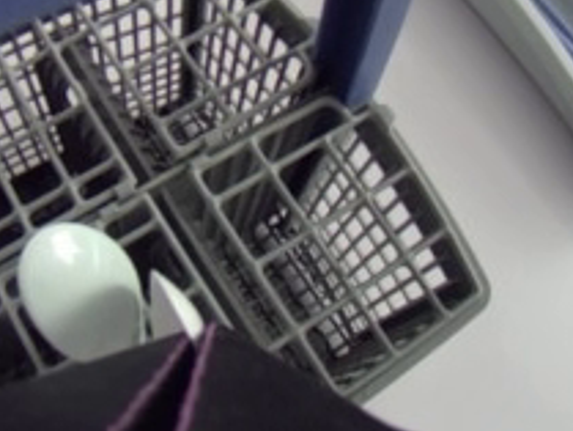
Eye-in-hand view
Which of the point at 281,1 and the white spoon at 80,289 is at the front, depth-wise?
the white spoon at 80,289
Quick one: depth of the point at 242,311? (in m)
about 0.148 meters
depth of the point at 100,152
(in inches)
about 6.3 inches
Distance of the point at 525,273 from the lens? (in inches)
about 11.7 inches
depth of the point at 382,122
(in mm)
about 167 millimeters
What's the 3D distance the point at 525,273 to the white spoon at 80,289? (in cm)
about 24.6 centimeters
